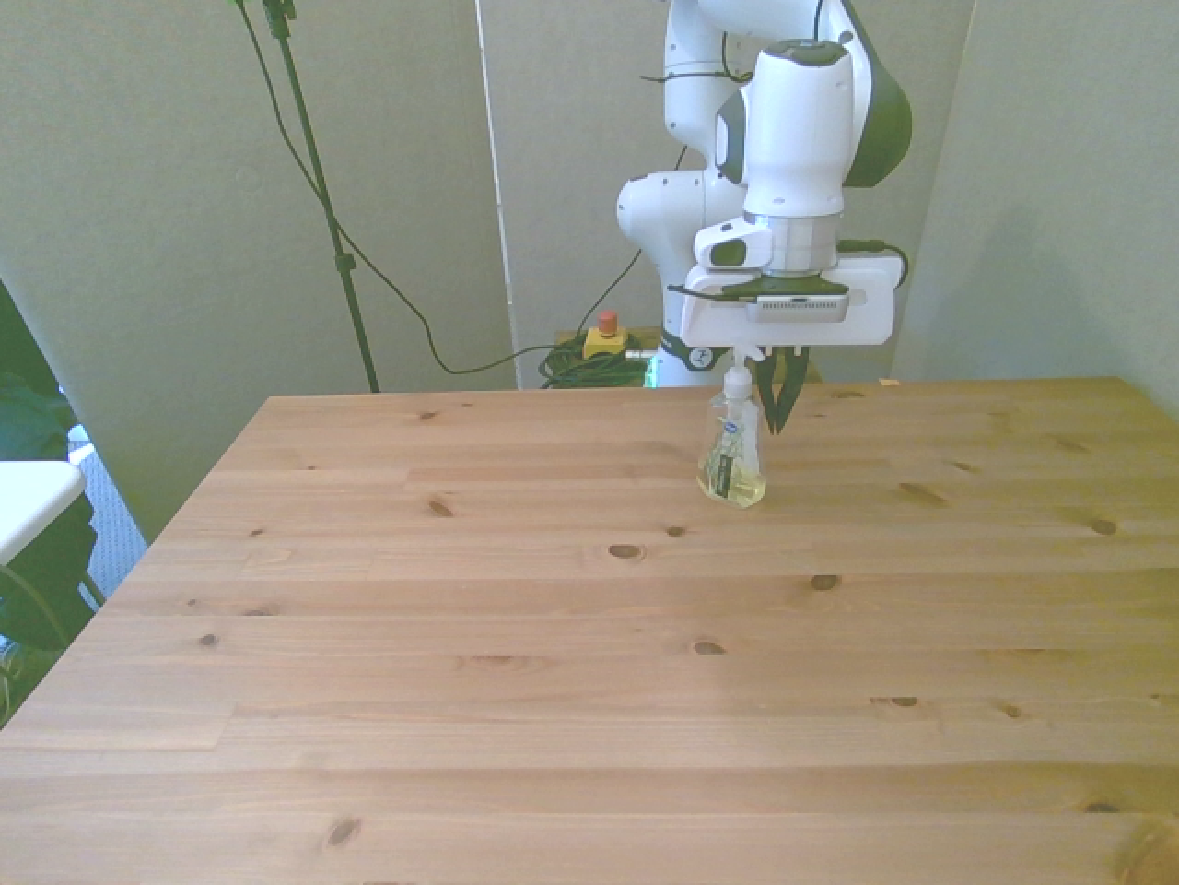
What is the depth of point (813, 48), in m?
0.574
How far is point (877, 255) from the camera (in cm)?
65.9
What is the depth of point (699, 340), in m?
0.694
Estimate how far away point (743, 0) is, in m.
0.752
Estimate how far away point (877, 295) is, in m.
0.661
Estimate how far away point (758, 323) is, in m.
0.682
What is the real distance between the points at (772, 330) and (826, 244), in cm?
9.3
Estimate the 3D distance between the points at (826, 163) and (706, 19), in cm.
31.9
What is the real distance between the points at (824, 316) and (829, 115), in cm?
17.4
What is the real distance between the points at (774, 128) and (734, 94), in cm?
10.6
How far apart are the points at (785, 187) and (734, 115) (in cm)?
9.3
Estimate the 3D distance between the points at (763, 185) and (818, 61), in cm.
9.8
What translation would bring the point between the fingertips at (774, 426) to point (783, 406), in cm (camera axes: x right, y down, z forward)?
0.3, -2.0, -2.3
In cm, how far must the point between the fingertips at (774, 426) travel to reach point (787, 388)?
5.0
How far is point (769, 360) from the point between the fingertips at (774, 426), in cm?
7.9
